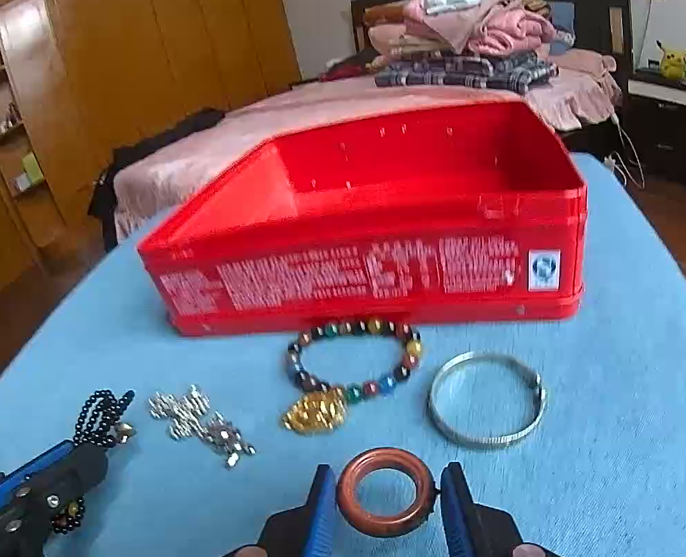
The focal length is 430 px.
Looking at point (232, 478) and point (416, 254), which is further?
point (416, 254)

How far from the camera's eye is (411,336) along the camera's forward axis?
198mm

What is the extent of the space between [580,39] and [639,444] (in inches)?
90.72

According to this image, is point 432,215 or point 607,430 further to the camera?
point 432,215

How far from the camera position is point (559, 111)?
1.297 m

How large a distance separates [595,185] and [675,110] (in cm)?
163.6

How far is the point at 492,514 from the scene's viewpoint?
0.262 ft

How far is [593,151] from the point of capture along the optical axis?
4.950 feet

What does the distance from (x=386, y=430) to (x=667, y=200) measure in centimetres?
174.3

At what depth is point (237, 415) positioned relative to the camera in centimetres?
19.2

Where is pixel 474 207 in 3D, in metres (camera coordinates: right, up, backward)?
(0.053, 0.031, -0.171)

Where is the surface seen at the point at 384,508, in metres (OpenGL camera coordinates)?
(0.013, -0.079, -0.133)

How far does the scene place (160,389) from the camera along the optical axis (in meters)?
0.225

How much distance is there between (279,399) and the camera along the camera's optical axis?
0.194 meters

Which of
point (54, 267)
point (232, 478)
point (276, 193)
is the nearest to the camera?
point (232, 478)

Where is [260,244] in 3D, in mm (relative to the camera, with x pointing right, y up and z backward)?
(-40, 17, -207)

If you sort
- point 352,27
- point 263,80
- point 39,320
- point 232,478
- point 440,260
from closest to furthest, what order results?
point 232,478, point 440,260, point 39,320, point 352,27, point 263,80

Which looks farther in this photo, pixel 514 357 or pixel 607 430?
pixel 514 357

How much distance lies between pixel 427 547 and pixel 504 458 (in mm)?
45

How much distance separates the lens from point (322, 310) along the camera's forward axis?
22.2 cm

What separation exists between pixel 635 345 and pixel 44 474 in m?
0.263

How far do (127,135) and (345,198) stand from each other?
3.044 metres

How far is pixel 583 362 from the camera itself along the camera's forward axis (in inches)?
6.45
